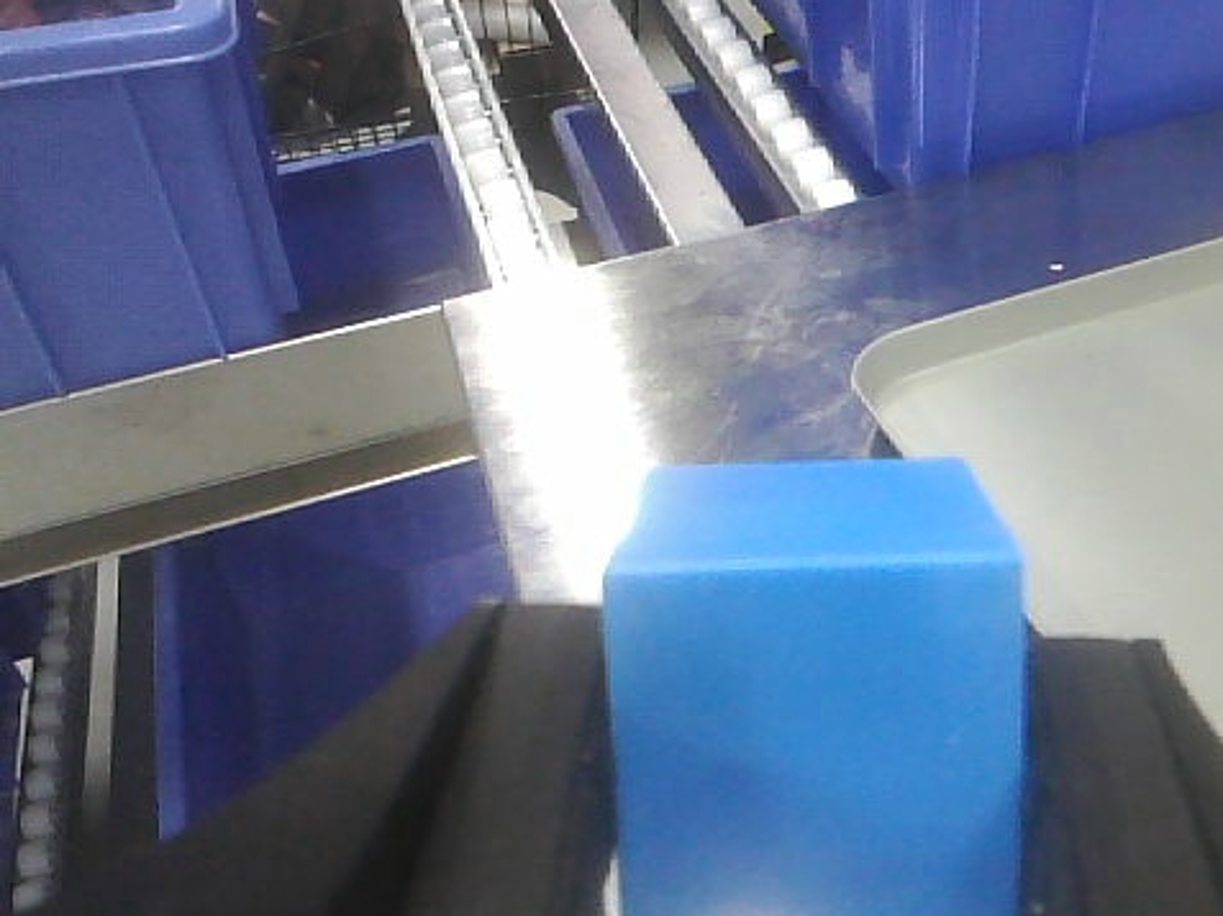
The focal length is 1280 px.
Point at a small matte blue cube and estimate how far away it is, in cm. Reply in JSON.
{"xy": [816, 629], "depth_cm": 10.4}
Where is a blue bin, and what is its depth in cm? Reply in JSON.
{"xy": [983, 16], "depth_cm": 56.6}
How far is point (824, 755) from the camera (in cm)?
10.7
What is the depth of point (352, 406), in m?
0.594
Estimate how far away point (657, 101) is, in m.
0.687
